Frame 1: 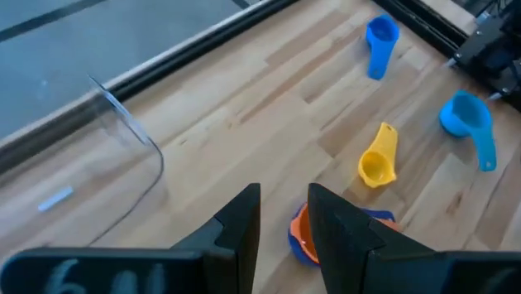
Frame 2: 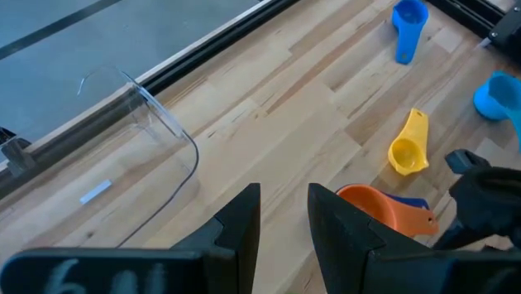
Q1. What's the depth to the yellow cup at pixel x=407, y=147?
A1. about 39.8cm

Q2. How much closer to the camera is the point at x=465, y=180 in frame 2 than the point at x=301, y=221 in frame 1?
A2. 7.7cm

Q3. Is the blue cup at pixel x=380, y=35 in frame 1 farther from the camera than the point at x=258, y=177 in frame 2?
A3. yes

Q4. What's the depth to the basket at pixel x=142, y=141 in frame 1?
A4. about 37.9cm

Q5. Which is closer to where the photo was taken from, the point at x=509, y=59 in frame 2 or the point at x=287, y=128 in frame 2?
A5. the point at x=287, y=128 in frame 2

